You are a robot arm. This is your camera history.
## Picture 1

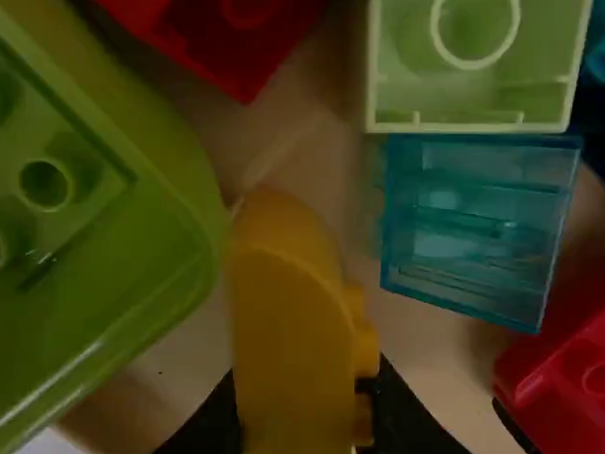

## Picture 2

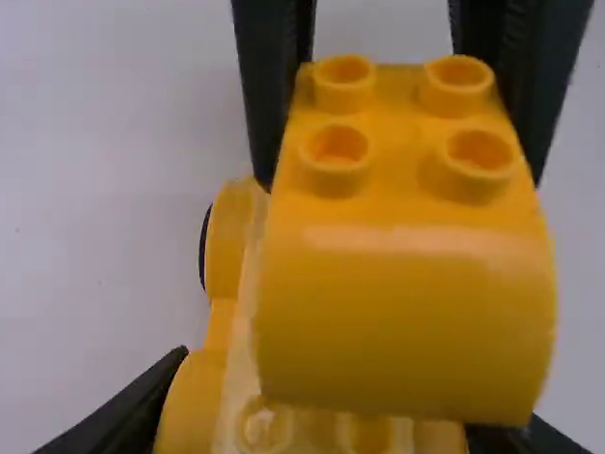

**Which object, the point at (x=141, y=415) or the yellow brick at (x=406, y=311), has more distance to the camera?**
point at (x=141, y=415)

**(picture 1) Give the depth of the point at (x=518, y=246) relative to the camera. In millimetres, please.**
64

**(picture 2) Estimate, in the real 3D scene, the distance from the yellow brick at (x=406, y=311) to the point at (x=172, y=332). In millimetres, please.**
87

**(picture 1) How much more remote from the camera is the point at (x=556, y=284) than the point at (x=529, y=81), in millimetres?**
31

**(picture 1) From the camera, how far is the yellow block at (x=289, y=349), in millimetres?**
61

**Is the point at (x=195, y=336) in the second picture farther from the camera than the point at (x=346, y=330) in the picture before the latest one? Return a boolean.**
true

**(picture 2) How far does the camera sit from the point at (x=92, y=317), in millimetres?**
111

